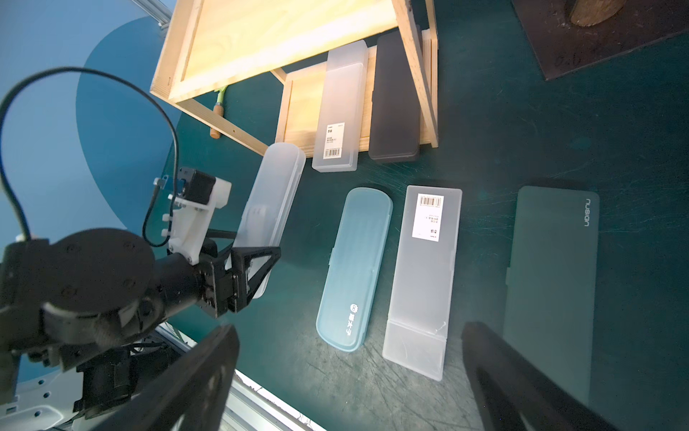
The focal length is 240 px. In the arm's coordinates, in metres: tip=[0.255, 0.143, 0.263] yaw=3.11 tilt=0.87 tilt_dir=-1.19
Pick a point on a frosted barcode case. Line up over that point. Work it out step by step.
Frosted barcode case: pixel (338, 112)
Going straight down, the gripper lands at: (427, 306)
Error right in the image: about -0.110 m
Error up in the image: about 0.274 m
Image right, in the arm's axes = (cos(yaw), sin(yaw)) = (cos(3.11), sin(3.11)) = (-1.000, 0.032)
Image up, in the arm's axes = (-sin(yaw), cos(yaw)) = (-0.032, -1.000)
Move = error right * image right + error up * image up = -0.110 * (-1.000, 0.032) + 0.274 * (-0.032, -1.000) = (0.101, -0.278) m
Goal = tip + move = (0.255, 0.143) + (0.101, -0.278) = (0.356, -0.135) m
Distance to move = sqrt(0.101^2 + (-0.278)^2) = 0.296 m
Already lined up (within 0.02 m)? 0.296 >= 0.02, so no
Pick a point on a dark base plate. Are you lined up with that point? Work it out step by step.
Dark base plate: pixel (596, 40)
Going straight down, the gripper lands at: (427, 306)
Error right in the image: about 0.229 m
Error up in the image: about 0.291 m
Image right, in the arm's axes = (cos(yaw), sin(yaw)) = (cos(3.11), sin(3.11)) = (-1.000, 0.032)
Image up, in the arm's axes = (-sin(yaw), cos(yaw)) = (-0.032, -1.000)
Move = error right * image right + error up * image up = 0.229 * (-1.000, 0.032) + 0.291 * (-0.032, -1.000) = (-0.238, -0.284) m
Goal = tip + move = (0.255, 0.143) + (-0.238, -0.284) = (0.017, -0.141) m
Distance to move = sqrt((-0.238)^2 + (-0.284)^2) = 0.371 m
Lined up (within 0.02 m)? 0.371 >= 0.02, so no
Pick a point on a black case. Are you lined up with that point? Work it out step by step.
Black case: pixel (395, 105)
Going straight down, the gripper lands at: (427, 306)
Error right in the image: about -0.017 m
Error up in the image: about 0.257 m
Image right, in the arm's axes = (cos(yaw), sin(yaw)) = (cos(3.11), sin(3.11)) = (-1.000, 0.032)
Image up, in the arm's axes = (-sin(yaw), cos(yaw)) = (-0.032, -1.000)
Move = error right * image right + error up * image up = -0.017 * (-1.000, 0.032) + 0.257 * (-0.032, -1.000) = (0.009, -0.258) m
Goal = tip + move = (0.255, 0.143) + (0.009, -0.258) = (0.264, -0.115) m
Distance to move = sqrt(0.009^2 + (-0.258)^2) = 0.258 m
Lined up (within 0.02 m)? 0.258 >= 0.02, so no
